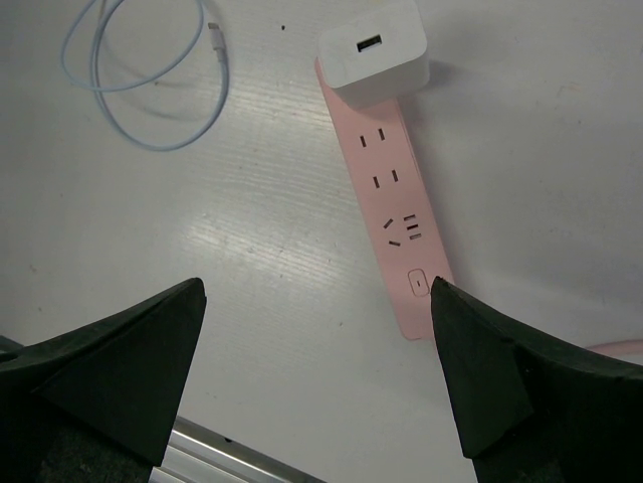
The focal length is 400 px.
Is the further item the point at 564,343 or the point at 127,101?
the point at 127,101

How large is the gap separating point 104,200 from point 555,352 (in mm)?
372

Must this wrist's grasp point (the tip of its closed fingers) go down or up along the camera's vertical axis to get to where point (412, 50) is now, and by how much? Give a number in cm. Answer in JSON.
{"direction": "up", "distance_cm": 11.1}

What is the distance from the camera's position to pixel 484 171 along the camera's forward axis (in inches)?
10.52

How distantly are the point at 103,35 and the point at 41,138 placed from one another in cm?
11.3

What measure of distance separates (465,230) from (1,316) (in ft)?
1.507

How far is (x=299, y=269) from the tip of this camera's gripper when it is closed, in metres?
0.162

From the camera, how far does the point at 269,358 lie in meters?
0.328

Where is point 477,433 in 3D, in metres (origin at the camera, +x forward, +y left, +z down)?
(0.101, -0.038, 0.050)

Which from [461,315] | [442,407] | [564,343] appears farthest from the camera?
[442,407]

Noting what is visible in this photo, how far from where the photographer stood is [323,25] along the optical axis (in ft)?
0.928

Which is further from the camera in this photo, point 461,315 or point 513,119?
point 513,119

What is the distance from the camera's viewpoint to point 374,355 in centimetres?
30.4

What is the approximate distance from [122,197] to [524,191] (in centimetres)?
32.4

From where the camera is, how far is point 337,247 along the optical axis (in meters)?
0.301

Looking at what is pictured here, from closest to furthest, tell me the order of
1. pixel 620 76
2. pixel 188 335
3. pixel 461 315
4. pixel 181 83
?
pixel 461 315, pixel 188 335, pixel 620 76, pixel 181 83

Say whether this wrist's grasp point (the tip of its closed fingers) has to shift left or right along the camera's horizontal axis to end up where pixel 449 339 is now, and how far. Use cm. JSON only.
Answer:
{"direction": "right", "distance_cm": 4.3}

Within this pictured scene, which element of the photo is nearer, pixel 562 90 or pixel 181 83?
pixel 562 90

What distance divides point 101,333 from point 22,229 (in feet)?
1.247

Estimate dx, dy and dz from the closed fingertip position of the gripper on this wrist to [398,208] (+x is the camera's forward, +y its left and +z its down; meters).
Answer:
(0.108, -0.050, -0.038)

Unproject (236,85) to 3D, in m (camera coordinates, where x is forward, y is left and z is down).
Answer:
(0.306, 0.072, -0.120)

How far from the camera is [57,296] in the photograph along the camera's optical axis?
1.245 ft

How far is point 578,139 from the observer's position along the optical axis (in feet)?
0.821

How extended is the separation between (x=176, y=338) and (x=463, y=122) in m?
0.228

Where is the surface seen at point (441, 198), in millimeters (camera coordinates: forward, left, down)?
(276, -78, -28)

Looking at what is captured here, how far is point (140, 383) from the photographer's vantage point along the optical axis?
10.1 cm

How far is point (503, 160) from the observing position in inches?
10.36
